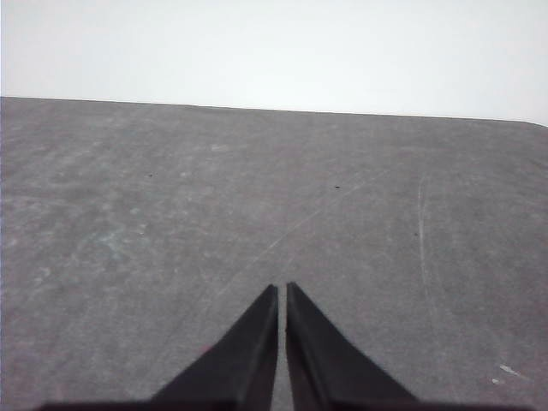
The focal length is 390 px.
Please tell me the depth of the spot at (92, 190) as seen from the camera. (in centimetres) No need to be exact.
43 centimetres.
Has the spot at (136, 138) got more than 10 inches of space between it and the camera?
Yes.
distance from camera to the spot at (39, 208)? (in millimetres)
400 millimetres.
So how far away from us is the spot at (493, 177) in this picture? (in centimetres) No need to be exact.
49 centimetres.
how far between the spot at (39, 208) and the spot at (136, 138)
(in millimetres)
199 millimetres.
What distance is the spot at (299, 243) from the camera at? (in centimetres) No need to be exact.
36 centimetres.
